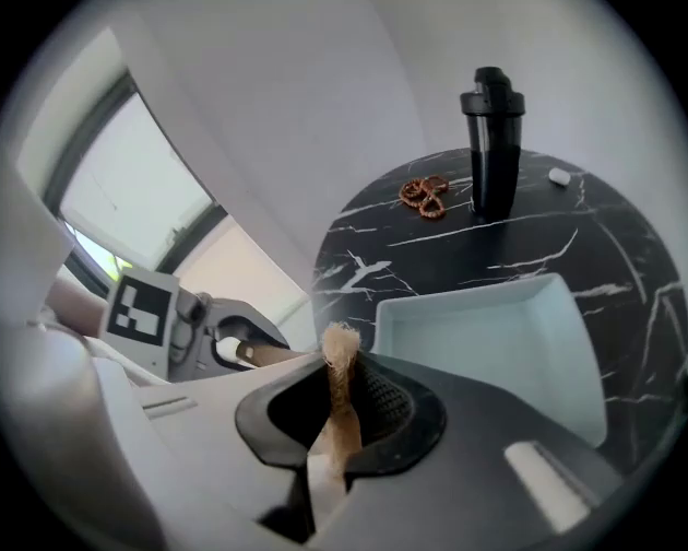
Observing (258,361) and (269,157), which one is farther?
(269,157)

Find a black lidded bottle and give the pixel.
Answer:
(491, 143)

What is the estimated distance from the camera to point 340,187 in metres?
0.651

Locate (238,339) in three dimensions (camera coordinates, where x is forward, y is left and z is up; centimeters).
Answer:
(18.1, 13.3, -8.1)

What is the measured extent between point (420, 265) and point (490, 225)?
0.140 meters

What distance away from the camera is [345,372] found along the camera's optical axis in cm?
8.7

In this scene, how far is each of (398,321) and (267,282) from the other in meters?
0.969

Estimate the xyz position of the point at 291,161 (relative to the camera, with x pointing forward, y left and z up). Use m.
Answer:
(0.507, 0.190, 0.410)

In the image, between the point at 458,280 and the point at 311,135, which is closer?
the point at 458,280

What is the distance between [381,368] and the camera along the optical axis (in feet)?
0.243

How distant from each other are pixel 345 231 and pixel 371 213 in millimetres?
74

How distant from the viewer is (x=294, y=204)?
0.587m

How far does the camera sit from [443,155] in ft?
1.400

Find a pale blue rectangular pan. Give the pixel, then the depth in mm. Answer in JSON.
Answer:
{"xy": [485, 335], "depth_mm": 133}

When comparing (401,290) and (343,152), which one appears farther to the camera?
(343,152)

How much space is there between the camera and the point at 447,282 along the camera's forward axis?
190 millimetres

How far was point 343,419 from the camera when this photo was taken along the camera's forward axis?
0.290 ft

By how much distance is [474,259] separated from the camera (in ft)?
0.622

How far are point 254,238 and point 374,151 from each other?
0.647 m
